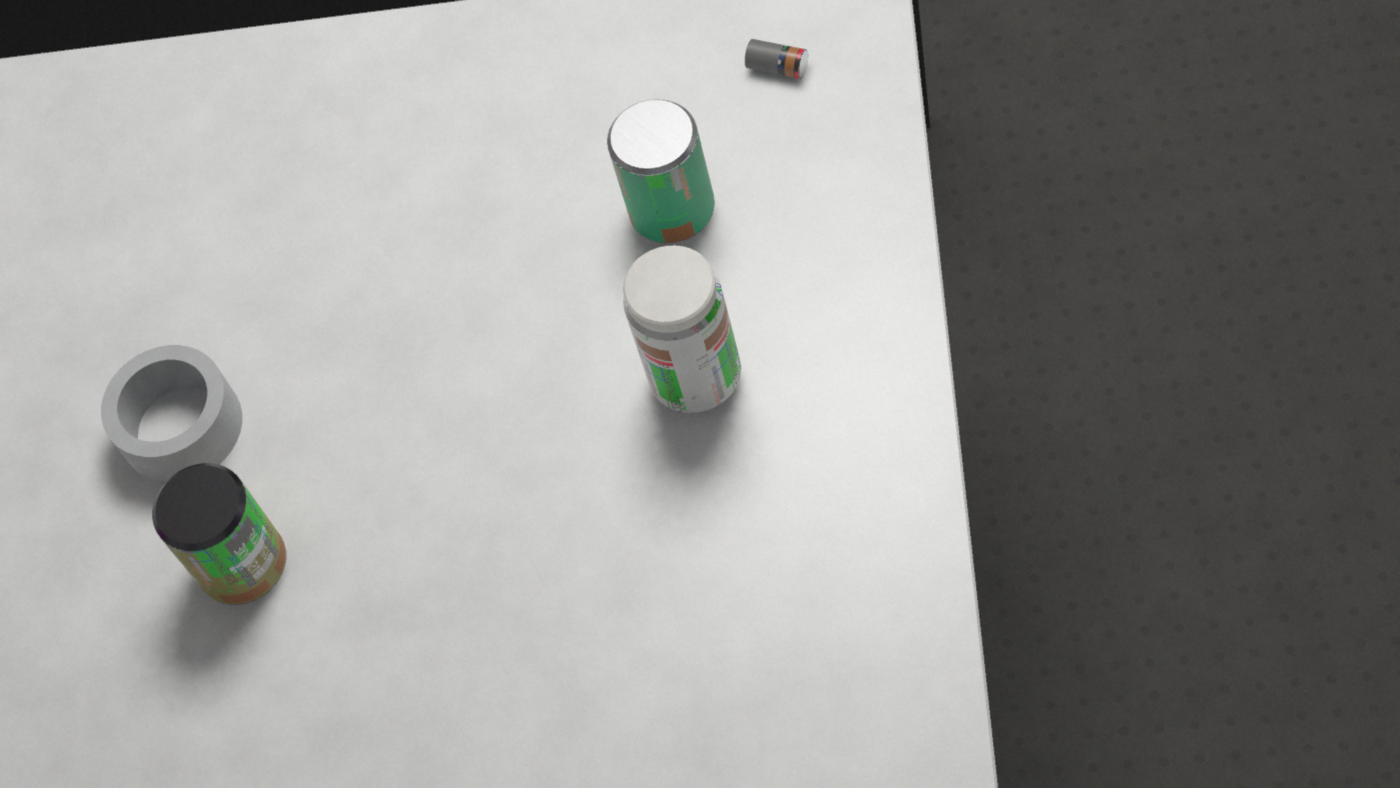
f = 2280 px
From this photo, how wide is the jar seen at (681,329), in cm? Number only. 7
